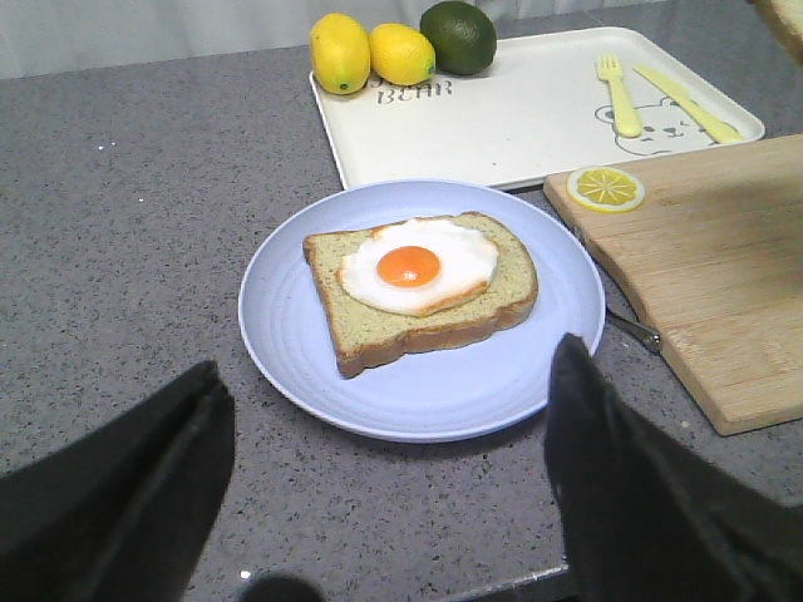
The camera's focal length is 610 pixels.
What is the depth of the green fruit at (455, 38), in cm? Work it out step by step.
True span ≈ 6.3 cm
Edges: (434, 48), (491, 22)
Apparent span = √((491 − 434)² + (48 − 22)²) = 63 px
Depth = focal length × true span / apparent span = 610 × 6.3 / 63 = 61.0 cm
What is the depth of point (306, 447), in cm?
33.7
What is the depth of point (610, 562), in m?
0.089
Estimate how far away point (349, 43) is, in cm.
59.6
